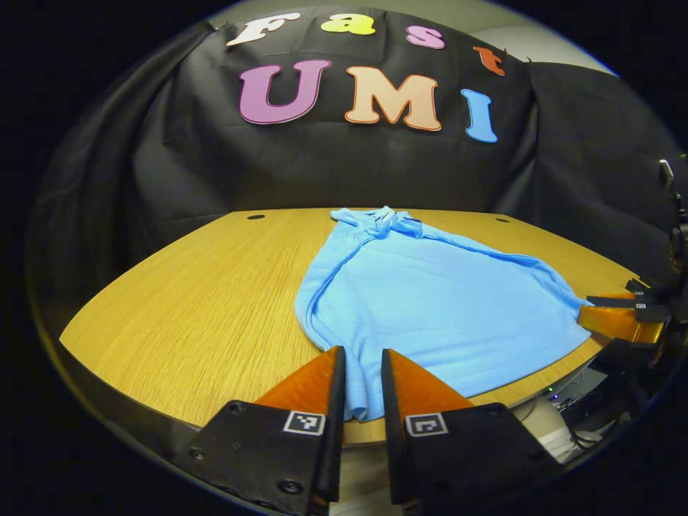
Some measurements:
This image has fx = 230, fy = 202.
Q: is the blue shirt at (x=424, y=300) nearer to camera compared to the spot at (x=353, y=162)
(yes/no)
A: Yes.
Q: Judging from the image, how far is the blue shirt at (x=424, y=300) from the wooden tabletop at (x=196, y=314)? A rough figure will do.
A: Close to 24 centimeters.
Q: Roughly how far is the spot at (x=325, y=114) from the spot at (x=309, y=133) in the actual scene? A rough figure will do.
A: Roughly 9 centimeters.
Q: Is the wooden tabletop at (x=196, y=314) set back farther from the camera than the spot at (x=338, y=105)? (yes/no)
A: No.
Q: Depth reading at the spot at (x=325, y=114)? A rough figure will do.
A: Looks like 61 centimeters.
